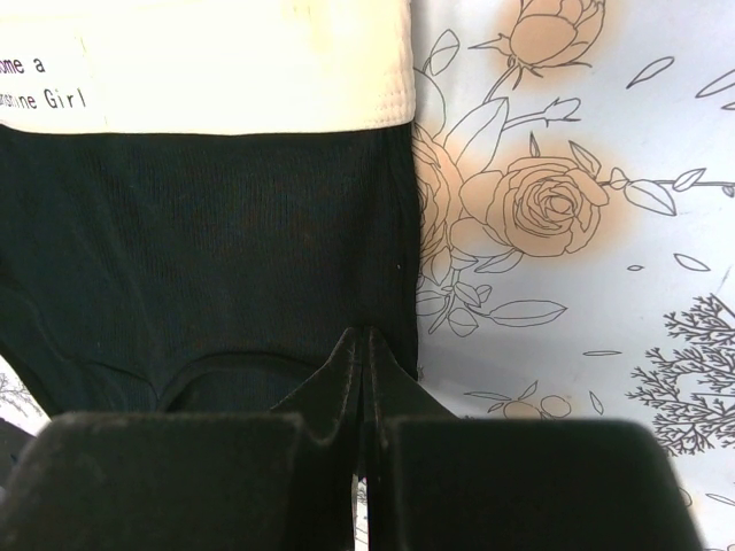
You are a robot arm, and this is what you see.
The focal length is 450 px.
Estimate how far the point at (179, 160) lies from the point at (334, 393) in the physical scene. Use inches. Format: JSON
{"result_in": 3.9}
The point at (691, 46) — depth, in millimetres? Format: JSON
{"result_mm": 87}
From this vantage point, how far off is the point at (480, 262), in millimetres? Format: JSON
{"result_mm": 125}
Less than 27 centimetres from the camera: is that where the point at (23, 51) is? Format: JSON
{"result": true}
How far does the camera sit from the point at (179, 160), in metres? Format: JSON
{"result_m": 0.147}
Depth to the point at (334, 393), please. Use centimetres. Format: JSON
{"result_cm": 9.1}
